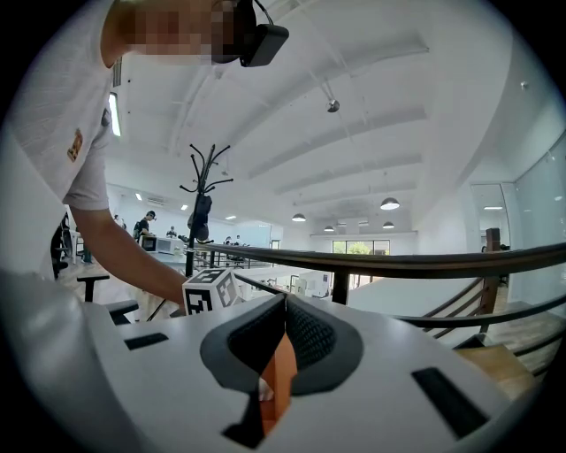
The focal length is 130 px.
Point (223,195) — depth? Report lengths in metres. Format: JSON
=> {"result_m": 5.676}
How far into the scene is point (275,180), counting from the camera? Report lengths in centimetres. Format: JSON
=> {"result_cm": 556.2}
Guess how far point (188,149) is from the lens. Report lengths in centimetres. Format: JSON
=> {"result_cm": 321.2}
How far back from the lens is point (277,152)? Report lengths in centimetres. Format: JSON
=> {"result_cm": 394.0}
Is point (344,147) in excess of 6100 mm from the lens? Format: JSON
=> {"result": false}
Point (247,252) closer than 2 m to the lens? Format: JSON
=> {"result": true}
